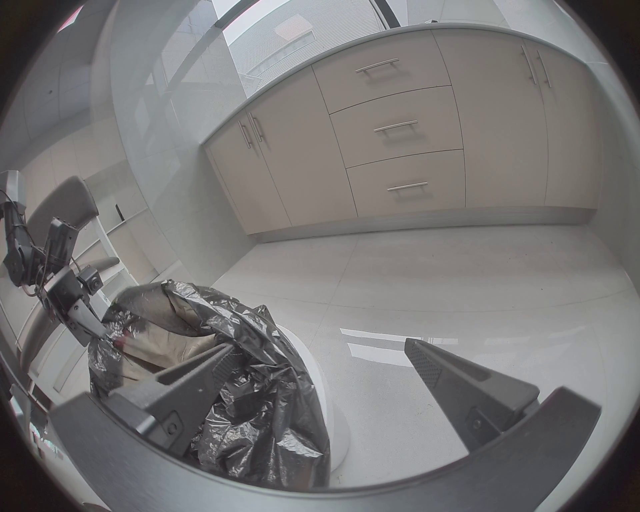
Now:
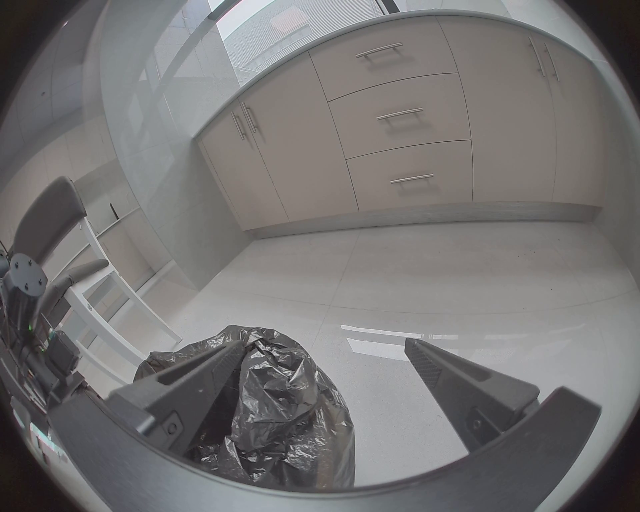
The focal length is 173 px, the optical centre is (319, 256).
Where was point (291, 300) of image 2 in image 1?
[293, 299]
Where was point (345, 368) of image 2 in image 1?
[342, 361]
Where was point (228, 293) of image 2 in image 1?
[232, 293]
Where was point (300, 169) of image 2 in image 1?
[303, 177]
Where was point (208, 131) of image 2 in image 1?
[216, 138]
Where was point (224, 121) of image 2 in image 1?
[231, 129]
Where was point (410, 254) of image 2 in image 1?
[405, 258]
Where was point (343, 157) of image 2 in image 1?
[343, 166]
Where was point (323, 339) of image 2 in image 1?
[322, 335]
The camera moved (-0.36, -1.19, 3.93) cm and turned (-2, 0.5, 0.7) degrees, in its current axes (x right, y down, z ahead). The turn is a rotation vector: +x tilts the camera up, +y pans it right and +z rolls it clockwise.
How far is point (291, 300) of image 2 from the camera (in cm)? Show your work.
Same point in image 1: (293, 299)
Lens distortion: small
Corrected for the turn = (293, 299) rotated by (2, -0.5, -0.7) degrees = (292, 293)
Disparity in y = 293 − 300 = -7 px, too small to triangulate
Estimated depth ≈ 57.5 cm
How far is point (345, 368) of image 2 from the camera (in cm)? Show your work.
Same point in image 1: (342, 361)
Lens distortion: too large to triangulate
Estimated depth ≈ 33.4 cm
